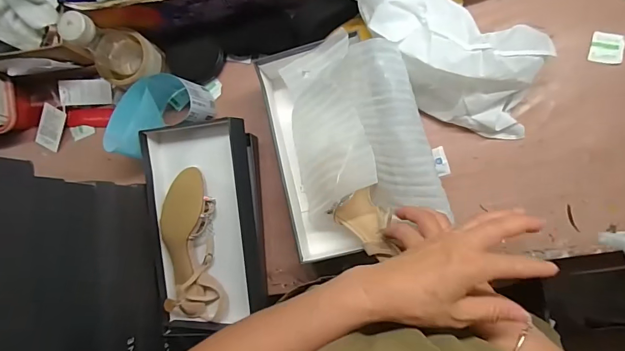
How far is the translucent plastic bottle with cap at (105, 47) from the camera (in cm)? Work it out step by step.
Opposite edges: (67, 10), (146, 76)
True size: about 14.9 cm
Apparent size = sqrt((146 - 67)^2 + (76 - 10)^2) = 103 px
Focal length: about 390 px
Depth = focal length * true size / apparent size = 390 * 14.9 / 103 = 56.4 cm
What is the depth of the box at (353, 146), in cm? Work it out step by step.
Opposite edges: (294, 49), (358, 251)
True size: about 30.3 cm
Apparent size = sqrt((358 - 294)^2 + (251 - 49)^2) = 212 px
Depth = focal length * true size / apparent size = 390 * 30.3 / 212 = 55.7 cm
